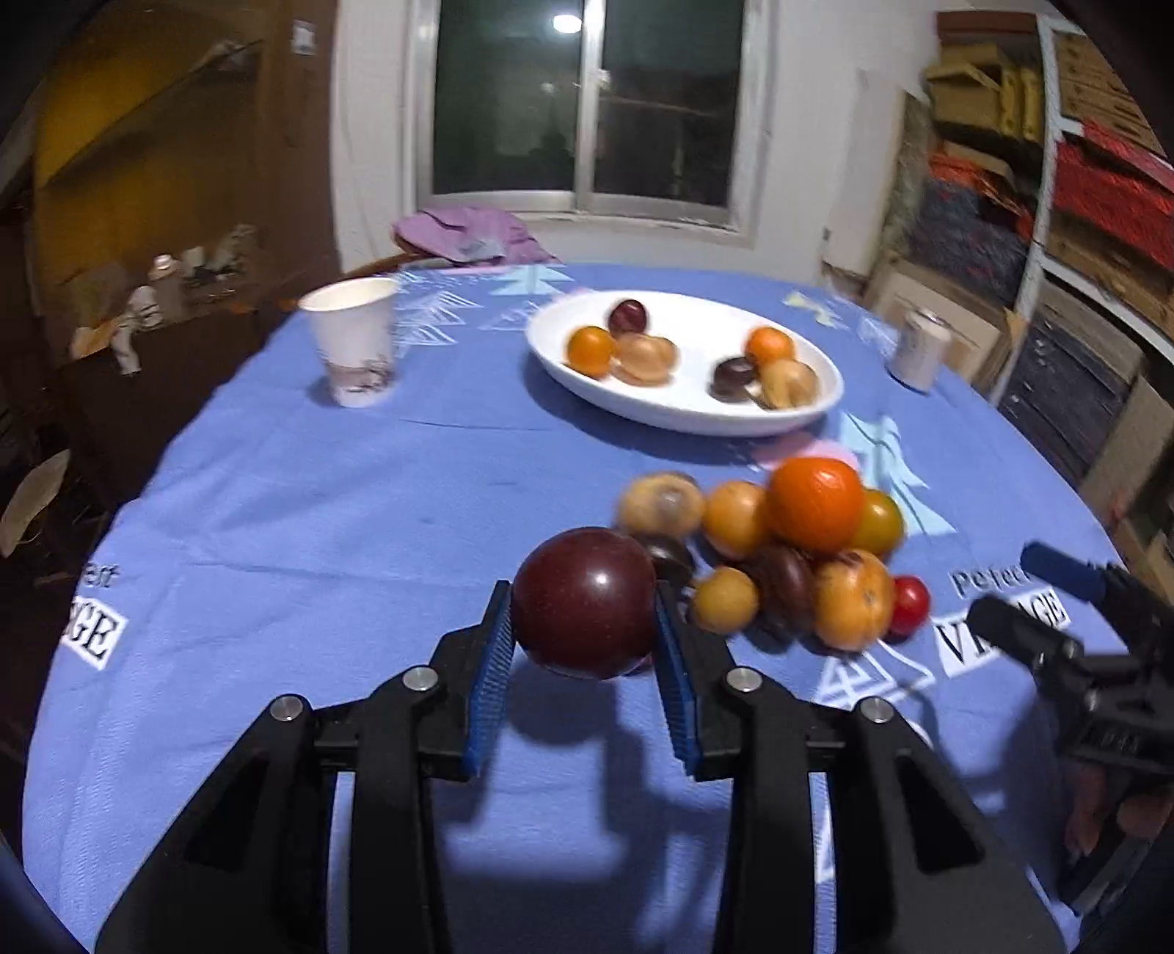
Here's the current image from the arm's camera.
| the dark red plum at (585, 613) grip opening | 3.5 cm |
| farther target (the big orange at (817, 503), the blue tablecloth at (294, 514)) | the blue tablecloth |
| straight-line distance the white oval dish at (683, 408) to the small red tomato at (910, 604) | 16.1 cm |
